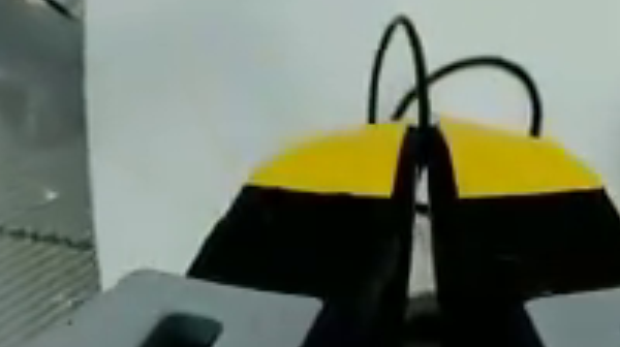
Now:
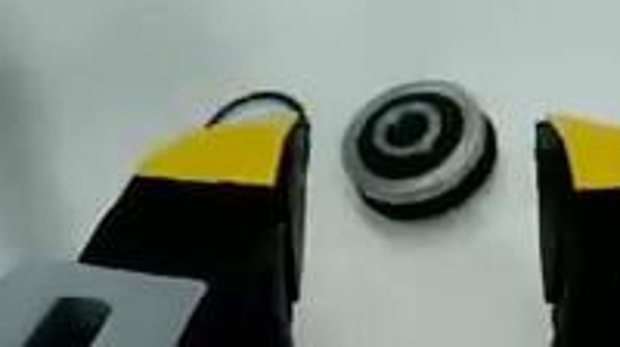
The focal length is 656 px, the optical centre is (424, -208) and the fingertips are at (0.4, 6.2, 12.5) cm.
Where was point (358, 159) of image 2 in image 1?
out of view
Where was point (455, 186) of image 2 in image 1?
out of view
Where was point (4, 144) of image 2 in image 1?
[119, 141]
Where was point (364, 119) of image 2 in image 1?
out of view
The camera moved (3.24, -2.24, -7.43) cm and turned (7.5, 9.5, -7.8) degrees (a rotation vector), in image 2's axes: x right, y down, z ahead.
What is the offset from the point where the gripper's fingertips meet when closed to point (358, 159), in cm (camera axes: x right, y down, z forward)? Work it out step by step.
Same point in image 1: out of view, so can't triangulate
Depth ≈ 16.1 cm
Right of the camera ≈ -1.8 cm
Down from the camera ≈ 10.2 cm
From the fingertips = (right, down, depth) - fingertips = (-1.8, 10.2, 16.1) - (0.4, 6.2, 12.5) = (-2.2, 4.0, 3.6) cm
Would the fingertips close on that exact spot? no
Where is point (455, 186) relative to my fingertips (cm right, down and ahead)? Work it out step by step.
Same point in image 1: out of view, so can't triangulate
Depth ≈ 15.0 cm
Right of the camera ≈ 0.8 cm
Down from the camera ≈ 10.3 cm
From the fingertips = (right, down, depth) - fingertips = (0.8, 10.3, 15.0) - (0.4, 6.2, 12.5) = (0.4, 4.1, 2.5) cm
Would the fingertips close on that exact spot? no
